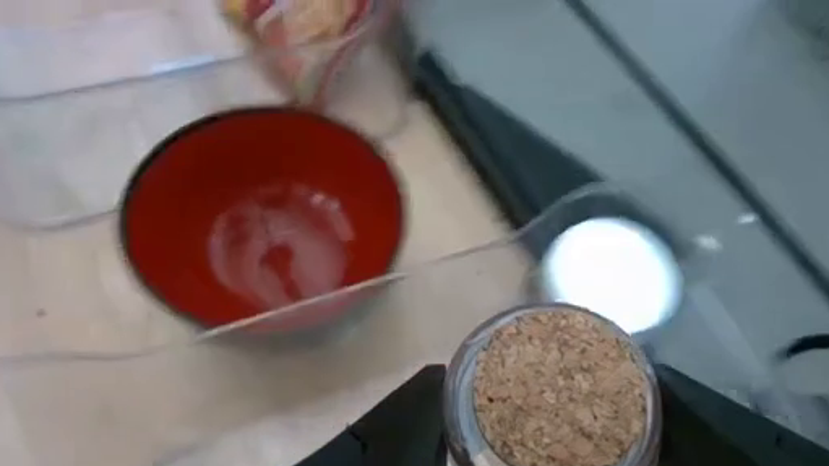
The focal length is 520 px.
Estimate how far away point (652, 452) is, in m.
0.082
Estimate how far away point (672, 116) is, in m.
1.548
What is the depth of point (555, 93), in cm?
150.9
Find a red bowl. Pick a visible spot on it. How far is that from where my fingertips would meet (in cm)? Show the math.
Where the fingertips would meet: at (543, 382), depth: about 10.9 cm
Red bowl: at (265, 200), depth: about 25.2 cm
Forward = object depth - fingertip depth = 25.2 - 10.9 = 14.3 cm
Right of the fingertips: about -12.1 cm
Down from the fingertips: about -6.3 cm
Straight-line distance = sqrt(forward^2 + right^2 + down^2) = sqrt(14.3^2 + (-12.1)^2 + (-6.3)^2) = 19.8 cm
